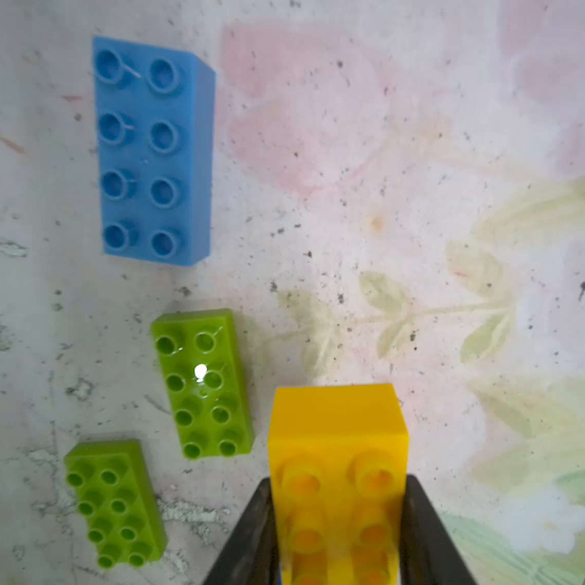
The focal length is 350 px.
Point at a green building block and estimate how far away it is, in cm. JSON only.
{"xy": [106, 467], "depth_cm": 15.9}
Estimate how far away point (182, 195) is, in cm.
11.8
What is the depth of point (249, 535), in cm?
7.3
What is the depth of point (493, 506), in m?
0.18
